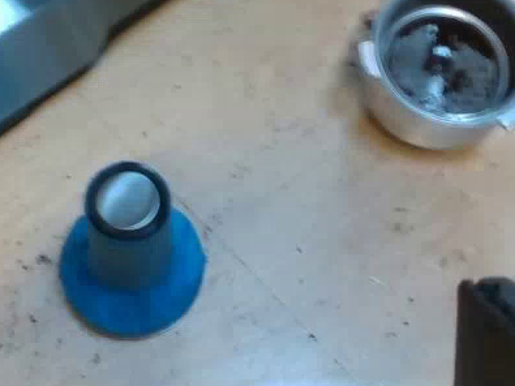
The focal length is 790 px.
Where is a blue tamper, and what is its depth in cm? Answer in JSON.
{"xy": [132, 253], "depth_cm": 22.7}
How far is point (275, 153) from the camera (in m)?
0.31
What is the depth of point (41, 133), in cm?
30.5
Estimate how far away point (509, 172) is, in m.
0.31
